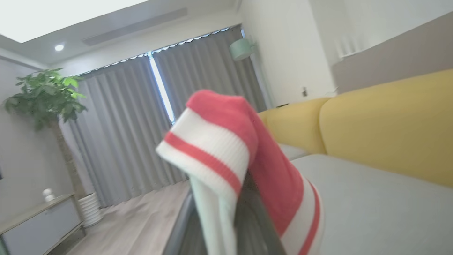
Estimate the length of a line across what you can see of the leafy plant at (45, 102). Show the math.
Physical size ~ 60.8 cm
Opposite edges: (36, 71), (51, 122)
Apparent size = sqrt((51 - 36)**2 + (122 - 71)**2) = 53 px
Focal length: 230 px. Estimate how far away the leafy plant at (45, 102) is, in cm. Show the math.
Distance from the camera = focal length * physical size / apparent size = 230 * 60.8 / 53 = 263.8 cm
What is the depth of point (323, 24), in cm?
166.3
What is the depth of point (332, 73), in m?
1.694
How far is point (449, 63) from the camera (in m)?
0.885
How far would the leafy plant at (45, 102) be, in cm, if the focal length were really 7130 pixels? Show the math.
Distance from the camera = focal length * physical size / apparent size = 7130 * 60.8 / 53 = 8179.3 cm
